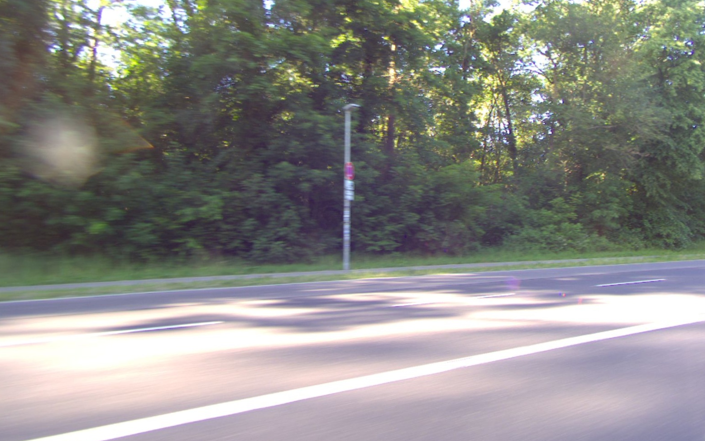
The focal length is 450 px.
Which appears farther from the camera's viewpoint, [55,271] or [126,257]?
[126,257]

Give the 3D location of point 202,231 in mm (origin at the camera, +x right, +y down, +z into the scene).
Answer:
(-5037, 347, 15058)

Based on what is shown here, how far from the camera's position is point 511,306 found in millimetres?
7636

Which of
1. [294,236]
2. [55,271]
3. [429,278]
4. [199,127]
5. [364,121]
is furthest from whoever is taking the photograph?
[364,121]

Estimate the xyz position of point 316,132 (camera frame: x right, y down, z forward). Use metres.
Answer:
(-1.25, -2.90, 15.35)

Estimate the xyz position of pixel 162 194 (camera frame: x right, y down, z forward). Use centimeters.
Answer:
(-661, -86, 1561)

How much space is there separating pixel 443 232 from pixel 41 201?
14.5 m

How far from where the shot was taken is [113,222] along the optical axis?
13.8 meters

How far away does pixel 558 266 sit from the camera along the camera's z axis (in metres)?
13.7

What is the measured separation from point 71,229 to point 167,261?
2847 millimetres

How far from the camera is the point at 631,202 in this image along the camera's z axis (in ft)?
90.3

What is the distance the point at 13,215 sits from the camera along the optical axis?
42.9 feet

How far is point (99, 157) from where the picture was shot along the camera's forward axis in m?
13.4

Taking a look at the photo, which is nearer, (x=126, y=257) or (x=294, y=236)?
(x=126, y=257)

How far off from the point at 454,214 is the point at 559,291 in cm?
1116

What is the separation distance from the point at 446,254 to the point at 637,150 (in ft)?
56.4

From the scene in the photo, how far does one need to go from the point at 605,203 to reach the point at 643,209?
14.3 feet

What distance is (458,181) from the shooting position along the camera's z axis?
20.9m

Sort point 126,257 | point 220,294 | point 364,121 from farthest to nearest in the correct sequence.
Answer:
point 364,121
point 126,257
point 220,294

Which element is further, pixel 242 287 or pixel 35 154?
pixel 35 154

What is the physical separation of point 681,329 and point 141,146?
16.7 metres

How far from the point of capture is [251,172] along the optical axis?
15.7 meters

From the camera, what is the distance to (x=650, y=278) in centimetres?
1150
